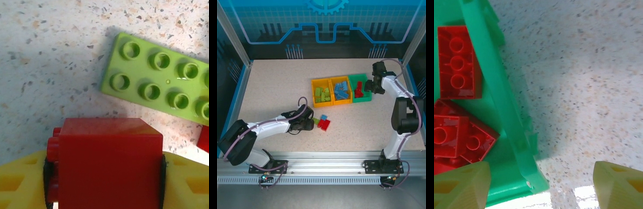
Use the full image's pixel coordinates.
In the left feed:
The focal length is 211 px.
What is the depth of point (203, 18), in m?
0.119
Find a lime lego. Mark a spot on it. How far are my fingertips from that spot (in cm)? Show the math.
Where the fingertips would meet: pixel (104, 163), depth: about 9.3 cm
Lime lego: pixel (166, 86), depth: about 10.6 cm
Forward = object depth - fingertip depth = 10.6 - 9.3 = 1.3 cm
Right of the fingertips: about 3.2 cm
Down from the fingertips: about -3.4 cm
Total distance = sqrt(forward^2 + right^2 + down^2) = sqrt(1.3^2 + 3.2^2 + (-3.4)^2) = 4.8 cm
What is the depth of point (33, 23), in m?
0.106
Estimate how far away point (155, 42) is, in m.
0.115
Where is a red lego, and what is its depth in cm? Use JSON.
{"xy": [109, 165], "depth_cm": 7.6}
